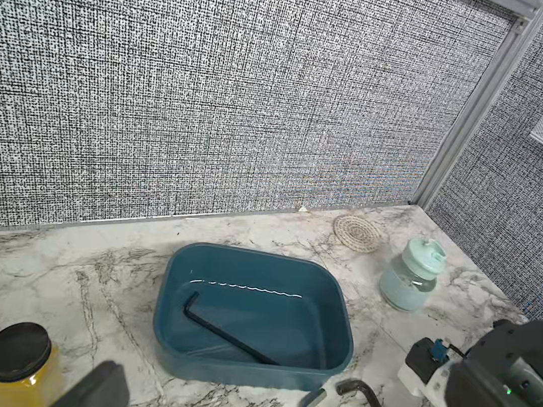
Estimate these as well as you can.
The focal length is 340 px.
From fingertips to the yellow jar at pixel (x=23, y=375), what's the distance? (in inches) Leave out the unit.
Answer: 11.1
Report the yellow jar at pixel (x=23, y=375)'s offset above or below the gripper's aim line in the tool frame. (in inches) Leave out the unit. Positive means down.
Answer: 6.3
